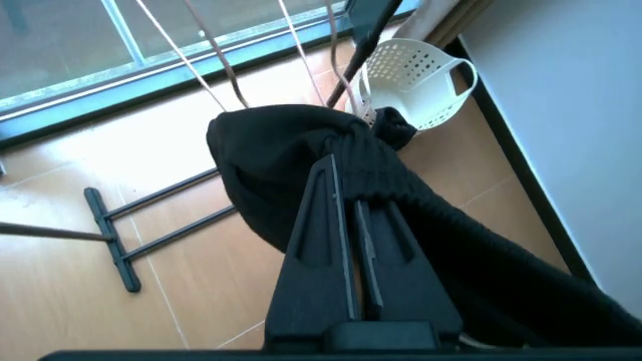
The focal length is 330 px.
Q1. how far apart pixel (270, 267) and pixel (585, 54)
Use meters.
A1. 1.404m

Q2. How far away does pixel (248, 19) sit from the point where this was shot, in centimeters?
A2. 125.4cm

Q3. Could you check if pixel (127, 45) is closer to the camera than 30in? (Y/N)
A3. N

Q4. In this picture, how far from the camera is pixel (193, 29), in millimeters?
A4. 1160mm

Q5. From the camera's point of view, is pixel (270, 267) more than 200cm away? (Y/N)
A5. N

